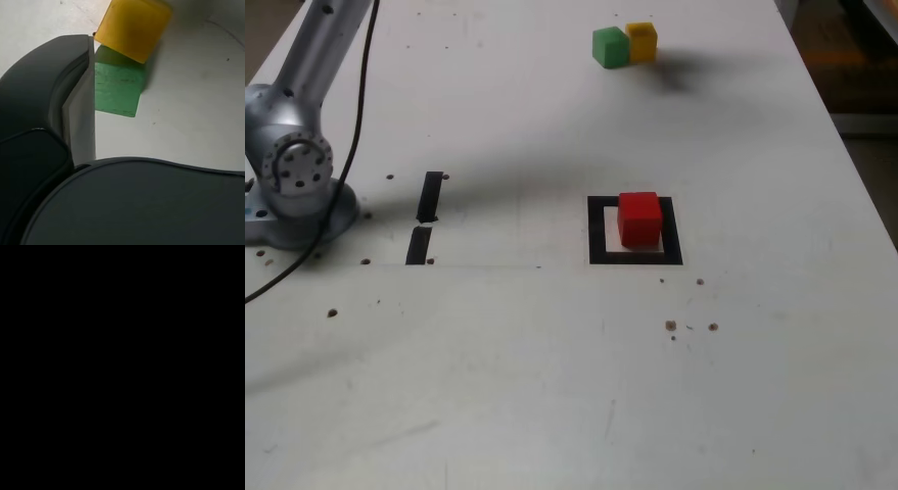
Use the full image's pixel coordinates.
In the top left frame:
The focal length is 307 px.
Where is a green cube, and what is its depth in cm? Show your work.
Pixel: (118, 88)
Opposite edges: (111, 112), (122, 56)
Size in the image = sqrt((122 - 111)^2 + (112 - 56)^2) = 57 px
Real size: about 4.5 cm
Depth = focal length * real size / size in the image = 307 * 4.5 / 57 = 24.2 cm
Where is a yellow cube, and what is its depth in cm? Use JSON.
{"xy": [134, 22], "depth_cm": 21.1}
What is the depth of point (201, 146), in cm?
27.5
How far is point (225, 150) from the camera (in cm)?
27.2
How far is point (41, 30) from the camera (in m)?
0.266
